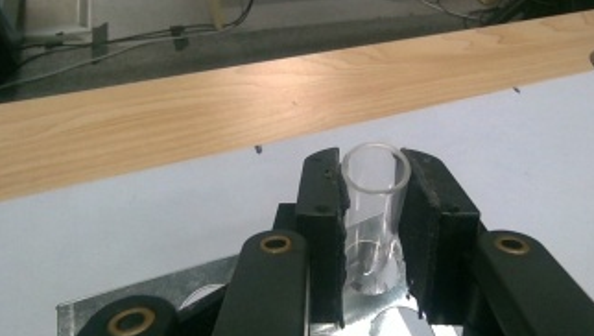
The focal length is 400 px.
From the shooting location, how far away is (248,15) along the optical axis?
1.544 meters

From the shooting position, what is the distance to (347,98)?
0.306 metres

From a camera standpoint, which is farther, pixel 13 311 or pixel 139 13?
pixel 139 13

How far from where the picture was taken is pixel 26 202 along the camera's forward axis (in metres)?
0.219

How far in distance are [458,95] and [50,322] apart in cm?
30.1

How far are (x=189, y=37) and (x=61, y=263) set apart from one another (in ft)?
4.497

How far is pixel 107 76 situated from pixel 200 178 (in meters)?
1.237

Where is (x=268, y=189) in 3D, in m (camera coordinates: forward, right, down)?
(0.228, -0.016, 0.012)

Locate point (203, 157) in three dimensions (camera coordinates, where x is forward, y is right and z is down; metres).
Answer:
(0.240, -0.054, -0.006)

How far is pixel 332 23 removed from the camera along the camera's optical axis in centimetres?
154.0

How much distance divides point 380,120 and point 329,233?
0.656 ft

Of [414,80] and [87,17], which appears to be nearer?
[414,80]

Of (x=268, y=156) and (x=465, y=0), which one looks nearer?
(x=268, y=156)

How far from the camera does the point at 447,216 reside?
0.246 feet

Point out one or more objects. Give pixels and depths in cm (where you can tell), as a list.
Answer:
- metal rack (187, 283)
- wooden strip (166, 122): 28.6 cm
- clear uncapped tube (377, 205)

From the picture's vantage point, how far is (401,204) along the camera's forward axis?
0.092 meters

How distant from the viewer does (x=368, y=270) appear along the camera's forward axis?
10.3 centimetres

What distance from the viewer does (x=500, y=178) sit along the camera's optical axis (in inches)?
9.44
